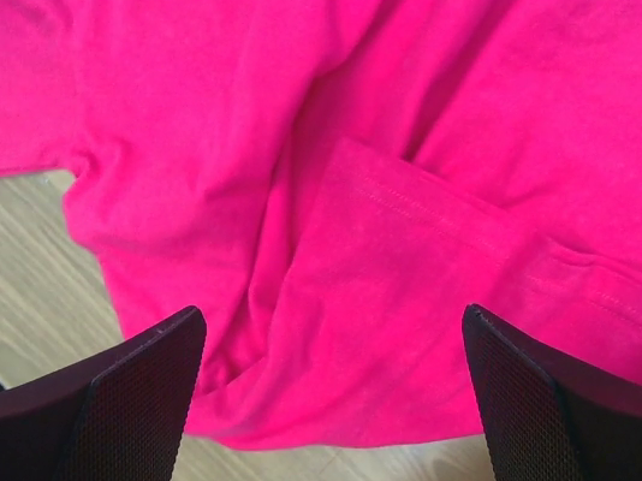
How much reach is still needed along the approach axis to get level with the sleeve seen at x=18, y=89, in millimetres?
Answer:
183 mm
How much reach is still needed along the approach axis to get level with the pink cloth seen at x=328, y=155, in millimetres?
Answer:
125 mm
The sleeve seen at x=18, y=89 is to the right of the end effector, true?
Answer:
no
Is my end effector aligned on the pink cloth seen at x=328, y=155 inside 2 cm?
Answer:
no
